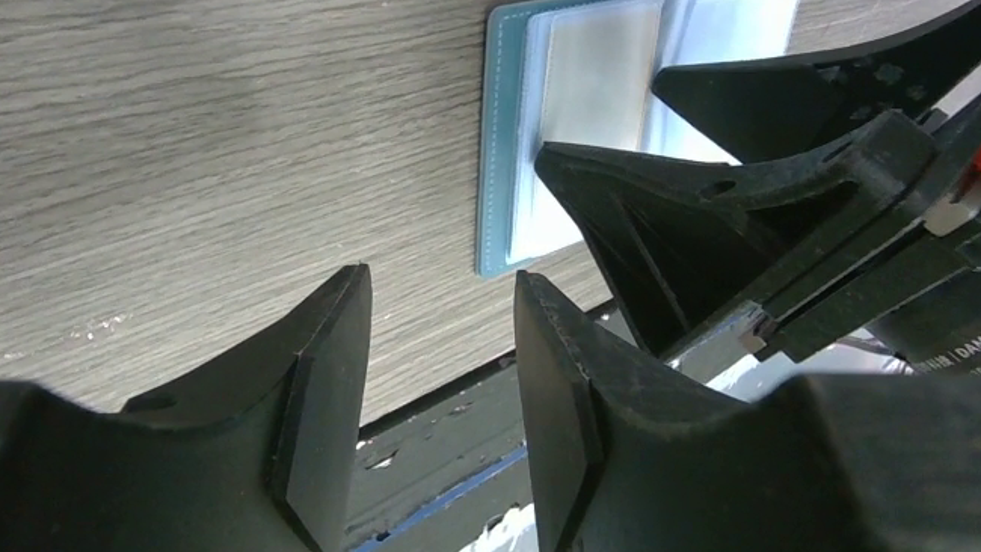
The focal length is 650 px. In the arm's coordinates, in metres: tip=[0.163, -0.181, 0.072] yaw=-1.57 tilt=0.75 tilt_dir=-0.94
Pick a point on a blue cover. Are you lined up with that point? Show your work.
Blue cover: pixel (506, 23)
Where the gripper would land if it went straight down: (314, 186)
Gap right in the picture: about 0.069 m
Gap up in the picture: about 0.041 m
Picture right, in the arm's axes = (cos(yaw), sin(yaw)) = (cos(-1.57), sin(-1.57)) = (0.001, -1.000)
Picture up, in the arm's axes = (-sin(yaw), cos(yaw)) = (1.000, 0.001)
Move = gap right * picture right + gap up * picture up = 0.069 * (0.001, -1.000) + 0.041 * (1.000, 0.001) = (0.041, -0.069) m
New position = tip + move = (0.163, -0.181) + (0.041, -0.069) = (0.204, -0.250) m
Length of the move = sqrt(0.041^2 + (-0.069)^2) = 0.080 m
Lined up (within 0.02 m)? 0.080 >= 0.02, so no
